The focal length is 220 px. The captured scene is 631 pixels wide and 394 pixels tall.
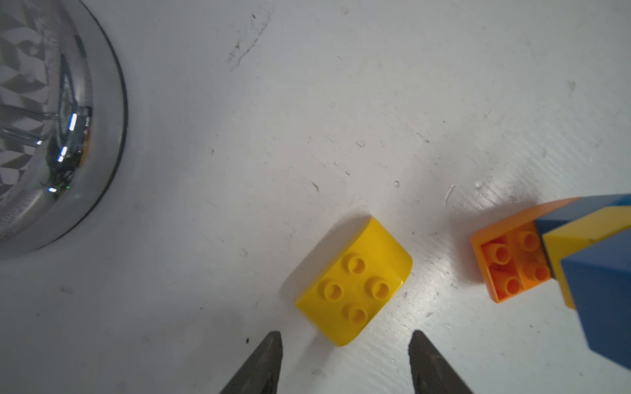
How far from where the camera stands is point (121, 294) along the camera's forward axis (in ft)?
0.394

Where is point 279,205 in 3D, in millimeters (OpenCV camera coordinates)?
(-29, -2, 123)

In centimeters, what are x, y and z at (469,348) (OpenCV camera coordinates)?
(8.1, 7.7, 13.2)

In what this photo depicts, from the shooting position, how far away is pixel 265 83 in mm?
121

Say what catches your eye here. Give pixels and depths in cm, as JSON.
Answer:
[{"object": "loose yellow lego brick", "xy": [355, 283], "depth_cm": 10.6}]

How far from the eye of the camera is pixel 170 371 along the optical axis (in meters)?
0.122

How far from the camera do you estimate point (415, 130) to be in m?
0.126

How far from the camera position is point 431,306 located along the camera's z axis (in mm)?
130

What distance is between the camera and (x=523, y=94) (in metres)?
0.129

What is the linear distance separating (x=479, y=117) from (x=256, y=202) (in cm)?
13.5

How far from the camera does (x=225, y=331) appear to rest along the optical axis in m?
0.124

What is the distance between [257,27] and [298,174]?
7.8 cm

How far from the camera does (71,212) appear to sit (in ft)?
0.375

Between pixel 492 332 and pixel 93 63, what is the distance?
24.5cm

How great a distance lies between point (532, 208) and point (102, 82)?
0.762ft
